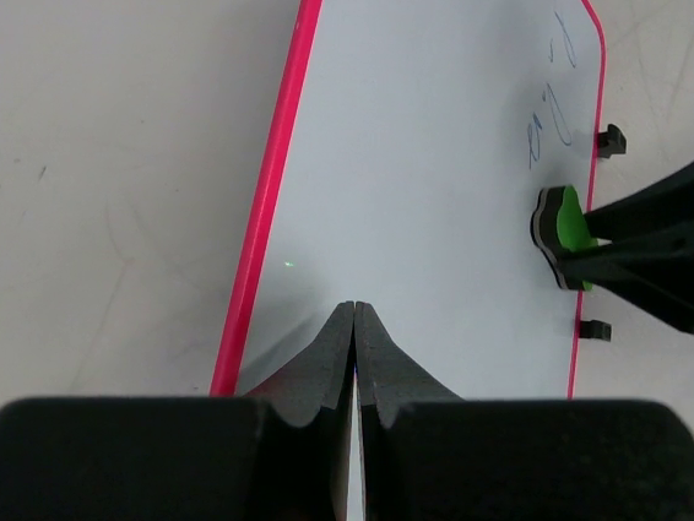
the point at (556, 193) observed depth = 28.3 centimeters
the point at (531, 255) observed depth = 28.1 centimeters
the point at (0, 222) observed depth = 32.5 centimeters
the point at (682, 207) observed depth = 26.1 centimeters
